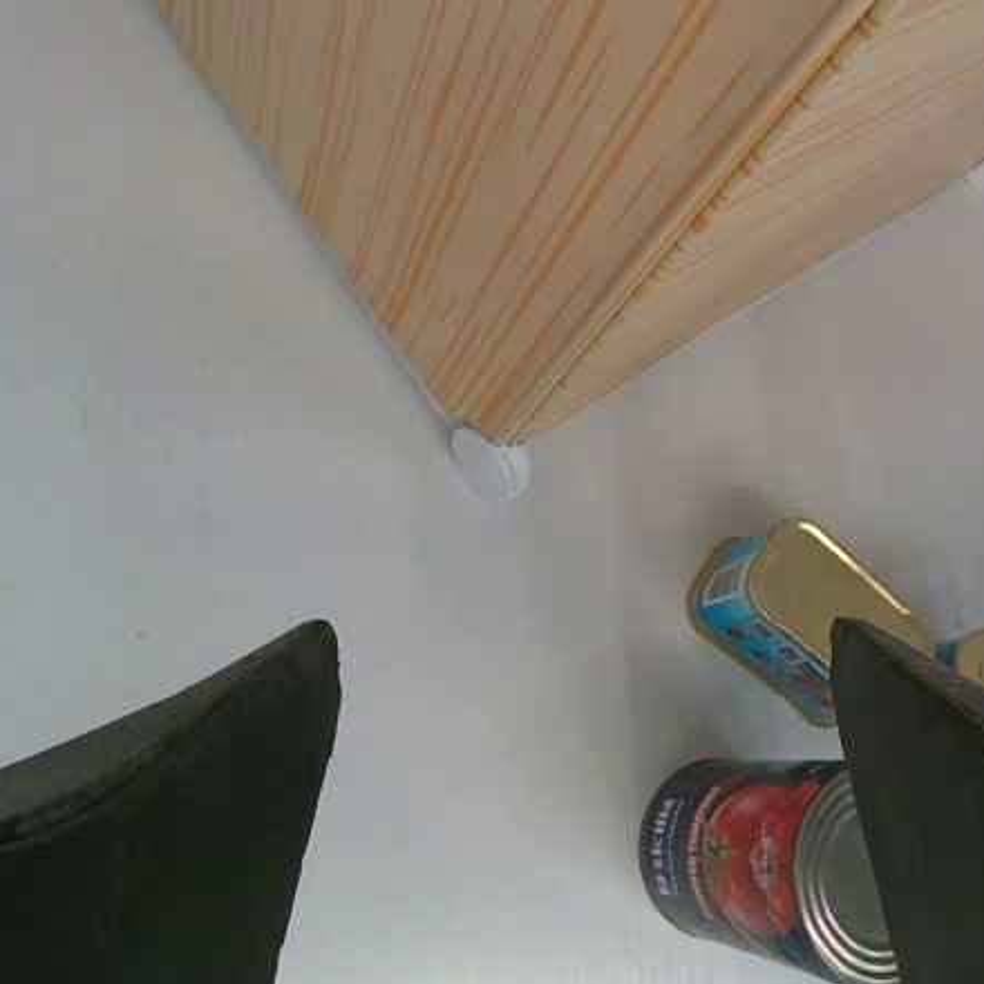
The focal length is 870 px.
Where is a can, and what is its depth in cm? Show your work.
Position in the image: (754, 862)
Endpoints: (770, 763), (770, 958)
Span in pixels = 958 - 763 = 195 px
Actual span ≈ 6.4 cm
Depth = focal length × actual span / span in pixels = 870 × 6.4 / 195 = 28.6 cm
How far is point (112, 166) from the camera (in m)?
0.340
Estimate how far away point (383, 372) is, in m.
0.364
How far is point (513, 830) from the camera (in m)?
0.343
